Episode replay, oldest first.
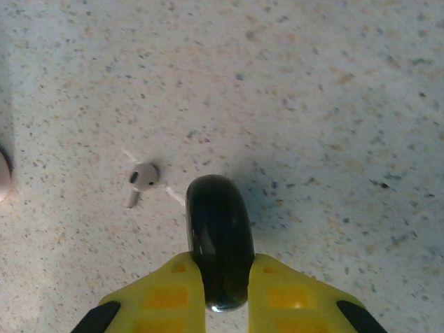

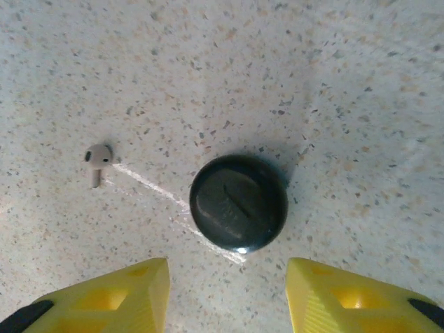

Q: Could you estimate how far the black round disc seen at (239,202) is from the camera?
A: 12.6cm
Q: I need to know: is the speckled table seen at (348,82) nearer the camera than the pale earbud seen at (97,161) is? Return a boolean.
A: True
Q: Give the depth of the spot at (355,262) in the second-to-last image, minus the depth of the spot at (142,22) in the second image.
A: -3.0cm
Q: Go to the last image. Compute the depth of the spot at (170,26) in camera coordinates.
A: 14.0cm
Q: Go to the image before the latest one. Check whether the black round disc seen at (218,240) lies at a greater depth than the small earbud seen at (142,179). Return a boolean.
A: False
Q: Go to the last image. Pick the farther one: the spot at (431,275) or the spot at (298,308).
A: The spot at (431,275)
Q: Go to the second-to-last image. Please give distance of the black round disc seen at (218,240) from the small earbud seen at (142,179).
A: 6.9cm
